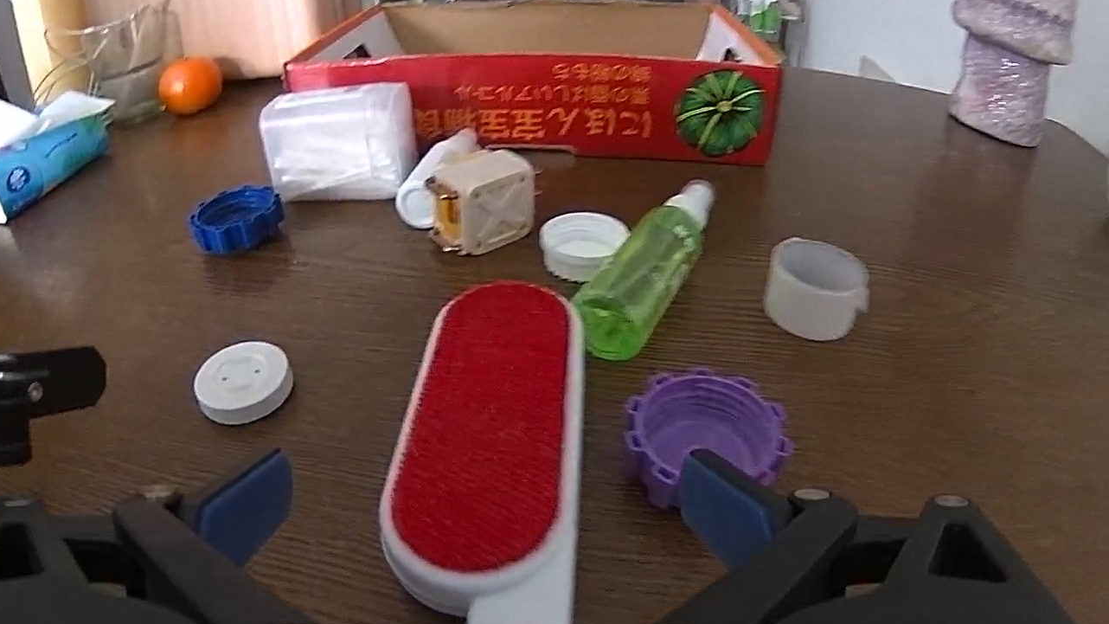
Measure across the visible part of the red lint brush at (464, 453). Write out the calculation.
True size ≈ 5.5 cm
Edges: (394, 450), (581, 460)
Size in pixels = √((581 − 394)² + (460 − 450)²) = 187 px
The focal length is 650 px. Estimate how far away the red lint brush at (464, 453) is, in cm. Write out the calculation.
Depth = focal length × true size / size in pixels = 650 × 5.5 / 187 = 19.1 cm
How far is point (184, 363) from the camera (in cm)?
26.1
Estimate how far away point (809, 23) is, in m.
1.72
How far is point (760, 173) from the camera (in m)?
0.38
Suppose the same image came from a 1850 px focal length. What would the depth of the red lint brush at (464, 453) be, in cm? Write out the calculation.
Depth = focal length × true size / size in pixels = 1850 × 5.5 / 187 = 54.4 cm
